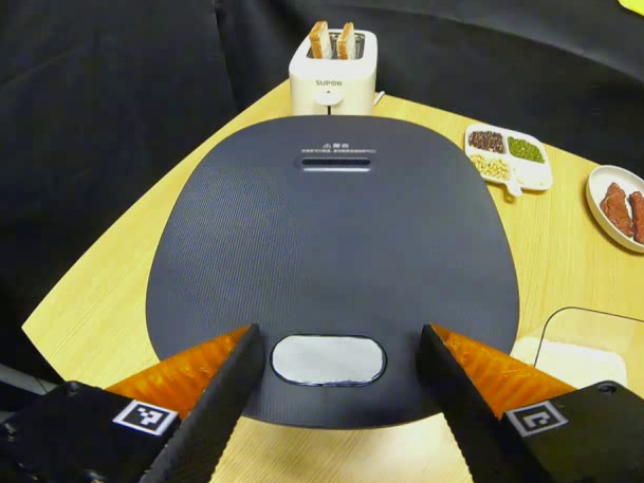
Tell me the distance between the camera and the point @ (333, 235).
About 188 mm.
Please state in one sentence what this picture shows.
The picture shows a gripper with orange-lined fingers above a light wooden table that holds a large dark board, a white toaster and some dishes of food.
The toaster @ (333, 74) and point (329, 370): which one is nearer to the camera?
Point (329, 370).
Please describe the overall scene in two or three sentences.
A light wooden table stands before black fabric, with a large, dark, rounded board in the middle and a white toaster holding bread behind it. To the right are a divided white dish of small foods, a white dish of brown food items and a clear-walled object. Two black gripper fingers with orange inner surfaces and square markers extend into the lower part of the view.
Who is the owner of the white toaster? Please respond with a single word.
Unknown
Give me the depth of point (152, 127).
About 714 mm.
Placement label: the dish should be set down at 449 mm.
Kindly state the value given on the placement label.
449 mm
